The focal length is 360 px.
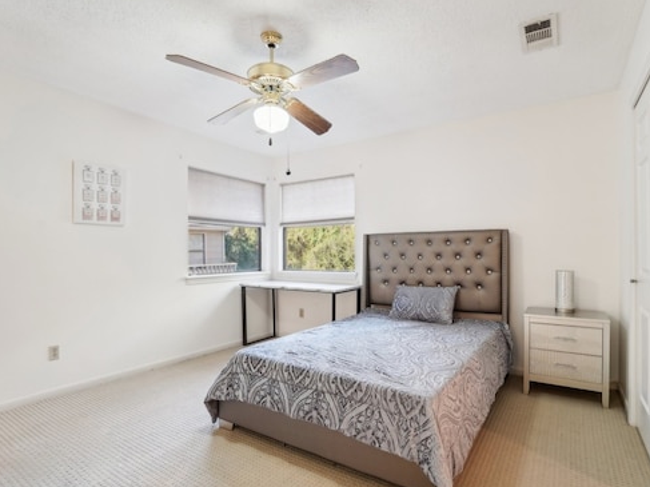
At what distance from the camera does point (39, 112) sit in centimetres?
279

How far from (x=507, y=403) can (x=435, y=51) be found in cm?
247

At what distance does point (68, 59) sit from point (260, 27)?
1361 mm

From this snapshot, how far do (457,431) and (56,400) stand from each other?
9.34 ft

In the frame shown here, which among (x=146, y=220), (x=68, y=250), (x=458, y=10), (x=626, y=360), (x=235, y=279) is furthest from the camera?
(x=235, y=279)

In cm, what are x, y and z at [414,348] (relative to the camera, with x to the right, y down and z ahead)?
(57, 67, 227)

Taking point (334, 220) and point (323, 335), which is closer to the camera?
point (323, 335)

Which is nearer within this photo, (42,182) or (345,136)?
(42,182)

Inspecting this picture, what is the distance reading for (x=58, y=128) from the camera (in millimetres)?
2880

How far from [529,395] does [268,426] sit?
1.98 metres

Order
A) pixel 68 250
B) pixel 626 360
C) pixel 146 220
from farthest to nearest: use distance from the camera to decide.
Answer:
1. pixel 146 220
2. pixel 68 250
3. pixel 626 360

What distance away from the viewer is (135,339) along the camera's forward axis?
3.35m

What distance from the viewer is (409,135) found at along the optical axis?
375 centimetres

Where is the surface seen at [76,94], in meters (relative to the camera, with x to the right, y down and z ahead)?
(-1.96, -1.18, 2.97)

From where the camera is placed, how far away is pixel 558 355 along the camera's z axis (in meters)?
2.61

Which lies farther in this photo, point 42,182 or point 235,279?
point 235,279

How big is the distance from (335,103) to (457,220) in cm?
156

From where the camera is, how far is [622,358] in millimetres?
2625

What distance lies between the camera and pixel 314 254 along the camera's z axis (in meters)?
4.56

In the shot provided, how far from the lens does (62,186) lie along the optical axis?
2.89m

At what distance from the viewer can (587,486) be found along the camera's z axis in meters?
1.65

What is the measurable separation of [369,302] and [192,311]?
1836 mm

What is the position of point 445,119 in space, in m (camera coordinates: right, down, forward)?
(1.14, -1.17, 3.45)
